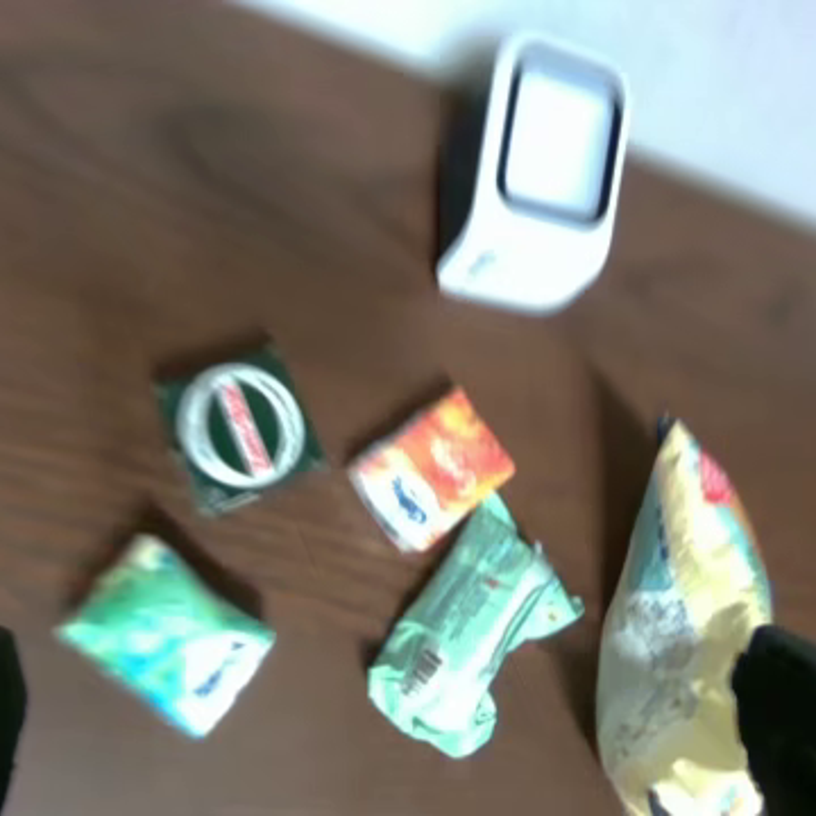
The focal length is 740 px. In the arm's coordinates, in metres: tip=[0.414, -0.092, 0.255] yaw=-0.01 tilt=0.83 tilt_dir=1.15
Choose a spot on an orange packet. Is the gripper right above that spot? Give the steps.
Orange packet: at (429, 472)
Spot straight below the gripper: (137, 640)
Error right in the image ≈ 0.134 m
Error up in the image ≈ 0.081 m
Image right, in the arm's axes = (cos(yaw), sin(yaw)) = (cos(-0.01), sin(-0.01)) = (1.000, -0.010)
Image up, in the arm's axes = (-sin(yaw), cos(yaw)) = (0.010, 1.000)
Move = error right × image right + error up × image up = 0.134 × (1.000, -0.010) + 0.081 × (0.010, 1.000) = (0.135, 0.080) m
Target = tip + move = (0.414, -0.092) + (0.135, 0.080) = (0.549, -0.012) m
Distance to move = √(0.135² + 0.080²) = 0.157 m
Lined up (within 0.02 m)? 0.157 ≥ 0.02, so no
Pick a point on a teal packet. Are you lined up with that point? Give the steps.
Teal packet: at (495, 601)
Spot straight below the gripper: (137, 640)
Error right in the image ≈ 0.166 m
Error up in the image ≈ 0.019 m
Image right, in the arm's axes = (cos(yaw), sin(yaw)) = (cos(-0.01), sin(-0.01)) = (1.000, -0.010)
Image up, in the arm's axes = (-sin(yaw), cos(yaw)) = (0.010, 1.000)
Move = error right × image right + error up × image up = 0.166 × (1.000, -0.010) + 0.019 × (0.010, 1.000) = (0.166, 0.017) m
Target = tip + move = (0.414, -0.092) + (0.166, 0.017) = (0.580, -0.075) m
Distance to move = √(0.166² + 0.017²) = 0.167 m
Lined up (within 0.02 m)? 0.167 ≥ 0.02, so no
